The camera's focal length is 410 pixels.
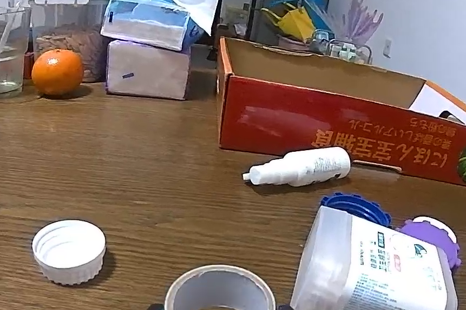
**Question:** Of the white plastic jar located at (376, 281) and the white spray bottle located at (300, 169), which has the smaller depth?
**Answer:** Closer: the white plastic jar

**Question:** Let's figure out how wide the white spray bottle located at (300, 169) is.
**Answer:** Around 2.9 centimeters across.

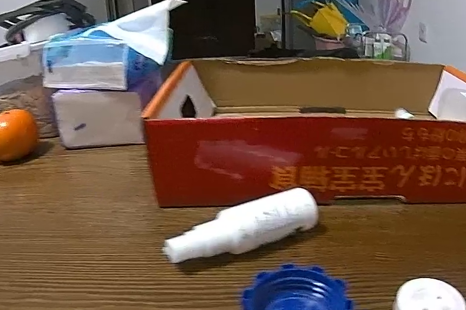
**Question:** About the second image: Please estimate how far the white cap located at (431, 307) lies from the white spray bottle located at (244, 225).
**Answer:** Just about 11.9 centimeters.

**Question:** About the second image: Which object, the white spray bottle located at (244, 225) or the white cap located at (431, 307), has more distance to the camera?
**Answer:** Looks like the white spray bottle.

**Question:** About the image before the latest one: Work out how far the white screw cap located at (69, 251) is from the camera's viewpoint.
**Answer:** 21.0 centimeters, roughly.

